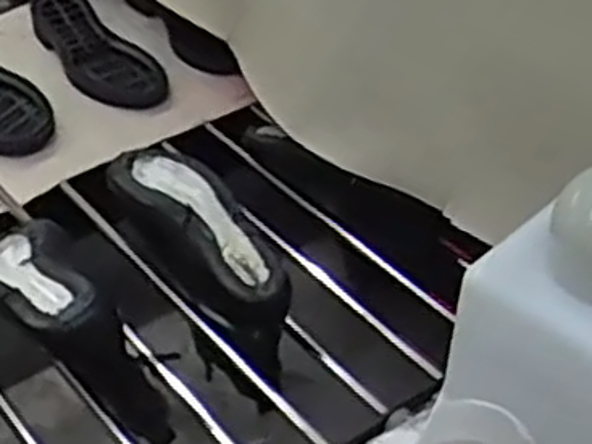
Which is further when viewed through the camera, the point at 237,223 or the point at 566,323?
the point at 237,223

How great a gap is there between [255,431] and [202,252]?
0.208m

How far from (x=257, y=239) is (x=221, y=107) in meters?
0.249

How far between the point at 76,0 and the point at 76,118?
7.96 inches

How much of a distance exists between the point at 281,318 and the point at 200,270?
0.263 ft

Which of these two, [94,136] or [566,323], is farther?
[94,136]

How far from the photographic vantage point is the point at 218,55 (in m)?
1.084

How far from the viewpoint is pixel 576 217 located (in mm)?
603

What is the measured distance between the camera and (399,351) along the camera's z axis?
0.834 m

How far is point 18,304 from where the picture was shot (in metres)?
0.757

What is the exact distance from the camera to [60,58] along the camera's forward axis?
44.41 inches

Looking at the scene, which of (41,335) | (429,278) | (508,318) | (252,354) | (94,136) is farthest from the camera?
(94,136)

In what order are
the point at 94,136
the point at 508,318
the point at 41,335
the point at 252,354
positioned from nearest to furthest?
1. the point at 508,318
2. the point at 41,335
3. the point at 252,354
4. the point at 94,136

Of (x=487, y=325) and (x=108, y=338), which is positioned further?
(x=108, y=338)

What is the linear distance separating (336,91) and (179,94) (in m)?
0.320

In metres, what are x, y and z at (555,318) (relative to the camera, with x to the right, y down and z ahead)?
(0.156, 0.058, 0.605)

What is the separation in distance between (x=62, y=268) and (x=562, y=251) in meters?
0.390

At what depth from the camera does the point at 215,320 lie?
33.02 inches

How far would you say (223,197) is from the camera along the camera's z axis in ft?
2.801

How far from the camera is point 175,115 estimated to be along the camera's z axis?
1.069 metres

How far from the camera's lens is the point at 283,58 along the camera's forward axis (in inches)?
34.19

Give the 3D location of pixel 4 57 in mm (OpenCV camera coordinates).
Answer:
(-332, -187, 1123)

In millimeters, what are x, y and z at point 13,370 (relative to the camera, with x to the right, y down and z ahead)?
(-276, 145, 976)
